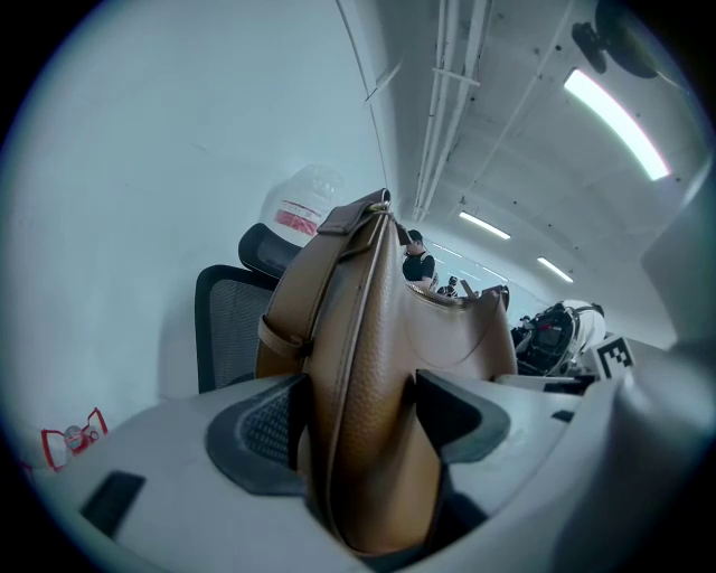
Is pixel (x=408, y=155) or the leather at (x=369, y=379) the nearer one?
leather at (x=369, y=379)

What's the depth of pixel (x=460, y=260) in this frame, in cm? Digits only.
414.8

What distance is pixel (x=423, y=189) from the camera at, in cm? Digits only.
275.9

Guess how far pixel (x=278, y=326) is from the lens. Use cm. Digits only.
10.7

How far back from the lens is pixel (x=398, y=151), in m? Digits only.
1.890

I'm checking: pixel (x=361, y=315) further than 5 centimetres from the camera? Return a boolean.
true

